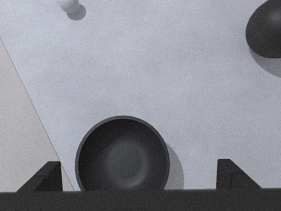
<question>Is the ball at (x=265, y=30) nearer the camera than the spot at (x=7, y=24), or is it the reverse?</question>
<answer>The ball at (x=265, y=30).</answer>
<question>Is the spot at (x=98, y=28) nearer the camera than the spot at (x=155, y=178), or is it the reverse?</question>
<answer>The spot at (x=155, y=178).</answer>
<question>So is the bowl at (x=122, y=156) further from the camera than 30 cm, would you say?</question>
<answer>No.</answer>
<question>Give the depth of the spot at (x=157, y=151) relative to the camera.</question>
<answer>17.7 cm.</answer>
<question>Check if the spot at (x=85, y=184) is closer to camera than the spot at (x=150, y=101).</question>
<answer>Yes.</answer>
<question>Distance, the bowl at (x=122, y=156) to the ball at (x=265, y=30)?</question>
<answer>17.5 cm.</answer>
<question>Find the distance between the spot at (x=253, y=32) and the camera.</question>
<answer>17.8 cm.</answer>
